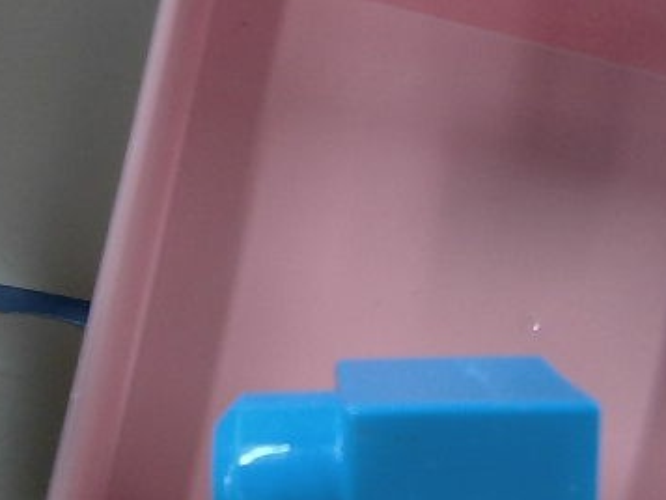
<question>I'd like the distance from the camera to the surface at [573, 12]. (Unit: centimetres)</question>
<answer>29.4</answer>
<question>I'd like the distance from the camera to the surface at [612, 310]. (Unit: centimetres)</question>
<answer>34.4</answer>
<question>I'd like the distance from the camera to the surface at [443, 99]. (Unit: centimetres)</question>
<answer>32.8</answer>
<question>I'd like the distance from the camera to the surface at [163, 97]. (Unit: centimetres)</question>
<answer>24.4</answer>
